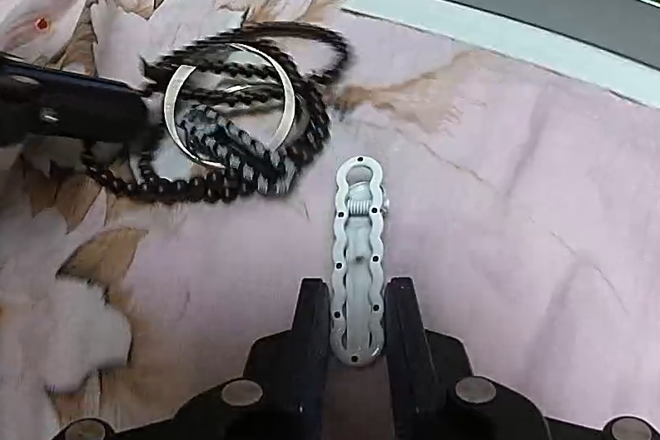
Input: Suppose you stand behind the camera facing the same way. Which shoulder, left or right, is the box @ (655,59) closer to?
(a) right
(b) left
Output: (a) right
Input: Between saying the box @ (655,59) is on the photo's right and saying it is on the photo's left, which is accurate, the second or the first?
(a) the first
(b) the second
Output: (a) the first
